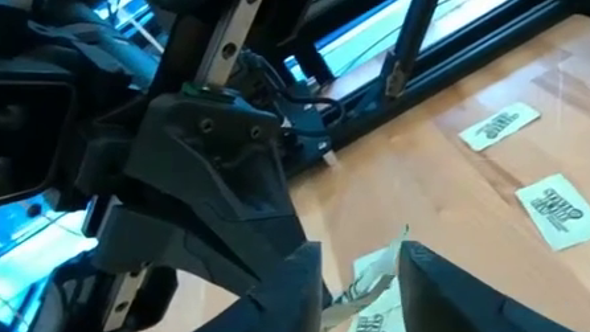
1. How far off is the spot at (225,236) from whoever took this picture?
~13.9 cm
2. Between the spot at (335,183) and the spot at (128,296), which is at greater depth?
the spot at (335,183)
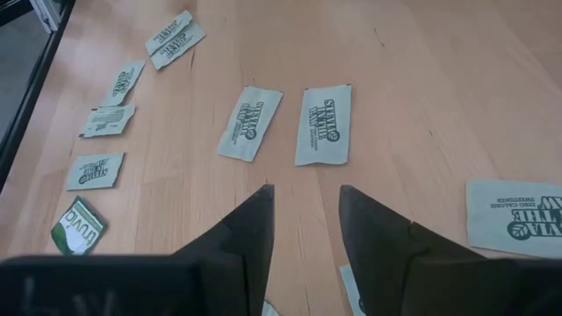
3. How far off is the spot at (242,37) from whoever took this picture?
~26.9 cm
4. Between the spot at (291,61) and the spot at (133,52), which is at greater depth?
the spot at (133,52)
